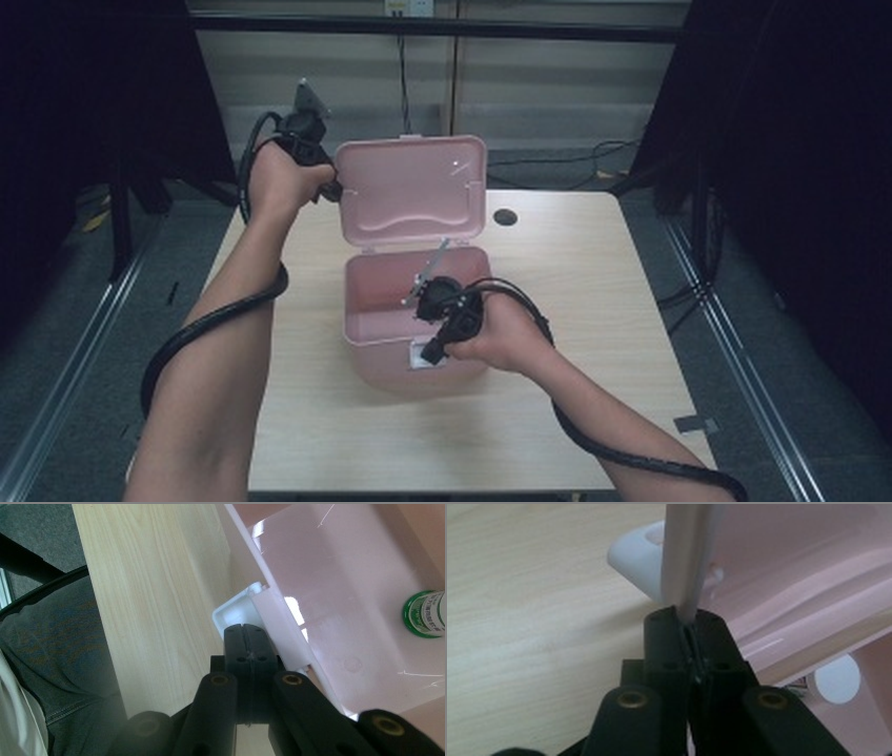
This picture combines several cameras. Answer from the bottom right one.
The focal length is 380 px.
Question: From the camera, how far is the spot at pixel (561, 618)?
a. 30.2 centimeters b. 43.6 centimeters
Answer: a

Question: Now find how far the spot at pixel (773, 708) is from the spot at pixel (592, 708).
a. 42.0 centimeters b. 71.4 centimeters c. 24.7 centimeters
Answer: c

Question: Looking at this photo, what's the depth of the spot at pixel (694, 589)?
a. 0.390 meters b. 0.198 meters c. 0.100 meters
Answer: c

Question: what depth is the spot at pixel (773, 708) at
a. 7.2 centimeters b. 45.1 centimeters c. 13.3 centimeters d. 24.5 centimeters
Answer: a

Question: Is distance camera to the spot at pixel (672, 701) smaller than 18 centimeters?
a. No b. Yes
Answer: b

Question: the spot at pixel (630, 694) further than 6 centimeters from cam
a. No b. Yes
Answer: b

